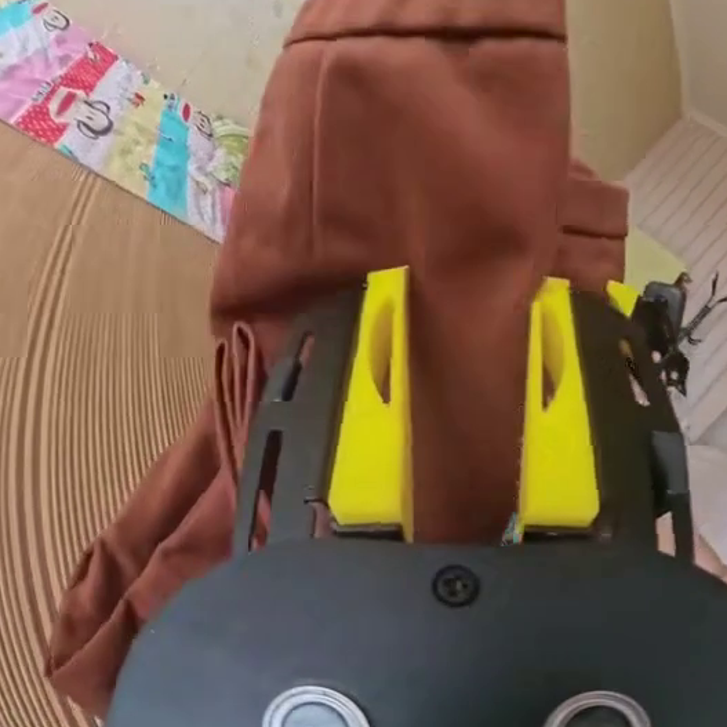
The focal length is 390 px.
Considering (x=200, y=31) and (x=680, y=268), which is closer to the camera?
(x=200, y=31)

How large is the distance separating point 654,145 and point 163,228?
3.655 meters

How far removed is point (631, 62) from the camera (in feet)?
5.364

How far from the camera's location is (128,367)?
55.3 cm

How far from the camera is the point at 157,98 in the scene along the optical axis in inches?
44.69

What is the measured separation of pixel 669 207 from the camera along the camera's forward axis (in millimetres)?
2239

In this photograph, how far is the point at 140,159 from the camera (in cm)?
88.0

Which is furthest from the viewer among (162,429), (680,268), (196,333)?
(680,268)

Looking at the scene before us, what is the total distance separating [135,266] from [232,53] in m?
1.180

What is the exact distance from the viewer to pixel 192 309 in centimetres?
74.7

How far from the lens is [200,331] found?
2.397 ft

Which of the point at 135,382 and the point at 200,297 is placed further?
the point at 200,297

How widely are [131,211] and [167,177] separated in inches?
10.19

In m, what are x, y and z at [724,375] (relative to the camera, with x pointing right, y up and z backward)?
(2.419, -0.219, -1.891)

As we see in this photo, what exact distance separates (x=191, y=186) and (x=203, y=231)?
19.5cm

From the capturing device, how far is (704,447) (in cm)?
193.0

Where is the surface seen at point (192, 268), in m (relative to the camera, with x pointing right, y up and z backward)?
(-0.388, 0.192, -0.827)

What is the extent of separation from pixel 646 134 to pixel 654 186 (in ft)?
1.535

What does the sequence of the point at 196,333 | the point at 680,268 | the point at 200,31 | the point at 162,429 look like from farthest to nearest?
the point at 680,268, the point at 200,31, the point at 196,333, the point at 162,429

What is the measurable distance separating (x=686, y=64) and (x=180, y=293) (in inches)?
142.90

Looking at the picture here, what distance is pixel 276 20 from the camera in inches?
46.33

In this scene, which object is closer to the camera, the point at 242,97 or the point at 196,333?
the point at 196,333

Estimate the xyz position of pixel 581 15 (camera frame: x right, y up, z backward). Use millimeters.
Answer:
(1119, 1951, -1341)
